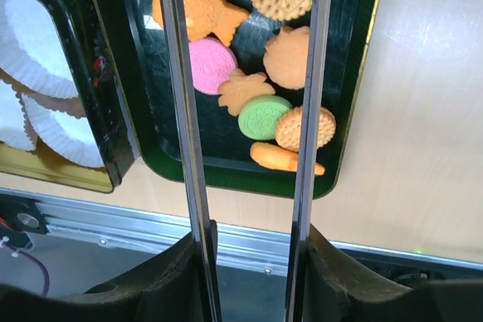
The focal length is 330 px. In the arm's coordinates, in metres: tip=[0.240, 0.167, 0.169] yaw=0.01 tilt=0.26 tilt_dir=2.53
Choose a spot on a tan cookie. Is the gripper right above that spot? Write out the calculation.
Tan cookie: pixel (242, 87)
Going straight down, the gripper lands at: (297, 91)
Error right in the image ~ -0.039 m
Error up in the image ~ 0.006 m
Image right, in the arm's axes = (cos(yaw), sin(yaw)) = (cos(0.01), sin(0.01)) = (1.000, 0.010)
Image up, in the arm's axes = (-sin(yaw), cos(yaw)) = (-0.010, 1.000)
Move = error right * image right + error up * image up = -0.039 * (1.000, 0.010) + 0.006 * (-0.010, 1.000) = (-0.039, 0.006) m
Goal = tip + move = (0.240, 0.167) + (-0.039, 0.006) = (0.201, 0.173) m
Distance to move = sqrt((-0.039)**2 + 0.006**2) = 0.039 m
Lined up (within 0.02 m)? 0.039 >= 0.02, so no
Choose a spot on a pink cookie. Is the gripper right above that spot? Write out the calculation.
Pink cookie: pixel (212, 60)
Going straight down, the gripper lands at: (297, 91)
Error right in the image ~ -0.064 m
Error up in the image ~ 0.022 m
Image right, in the arm's axes = (cos(yaw), sin(yaw)) = (cos(0.01), sin(0.01)) = (1.000, 0.010)
Image up, in the arm's axes = (-sin(yaw), cos(yaw)) = (-0.010, 1.000)
Move = error right * image right + error up * image up = -0.064 * (1.000, 0.010) + 0.022 * (-0.010, 1.000) = (-0.064, 0.021) m
Goal = tip + move = (0.240, 0.167) + (-0.064, 0.021) = (0.176, 0.188) m
Distance to move = sqrt((-0.064)**2 + 0.021**2) = 0.067 m
Lined up (within 0.02 m)? 0.067 >= 0.02, so no
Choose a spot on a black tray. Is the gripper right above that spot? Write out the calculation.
Black tray: pixel (143, 69)
Going straight down, the gripper lands at: (297, 91)
Error right in the image ~ -0.128 m
Error up in the image ~ 0.008 m
Image right, in the arm's axes = (cos(yaw), sin(yaw)) = (cos(0.01), sin(0.01)) = (1.000, 0.010)
Image up, in the arm's axes = (-sin(yaw), cos(yaw)) = (-0.010, 1.000)
Move = error right * image right + error up * image up = -0.128 * (1.000, 0.010) + 0.008 * (-0.010, 1.000) = (-0.128, 0.007) m
Goal = tip + move = (0.240, 0.167) + (-0.128, 0.007) = (0.112, 0.174) m
Distance to move = sqrt((-0.128)**2 + 0.007**2) = 0.128 m
Lined up (within 0.02 m)? 0.128 >= 0.02, so no
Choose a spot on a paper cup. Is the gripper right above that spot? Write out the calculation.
Paper cup: pixel (31, 58)
Going straight down, the gripper lands at: (297, 91)
Error right in the image ~ -0.219 m
Error up in the image ~ 0.017 m
Image right, in the arm's axes = (cos(yaw), sin(yaw)) = (cos(0.01), sin(0.01)) = (1.000, 0.010)
Image up, in the arm's axes = (-sin(yaw), cos(yaw)) = (-0.010, 1.000)
Move = error right * image right + error up * image up = -0.219 * (1.000, 0.010) + 0.017 * (-0.010, 1.000) = (-0.219, 0.015) m
Goal = tip + move = (0.240, 0.167) + (-0.219, 0.015) = (0.021, 0.182) m
Distance to move = sqrt((-0.219)**2 + 0.015**2) = 0.220 m
Lined up (within 0.02 m)? 0.220 >= 0.02, so no
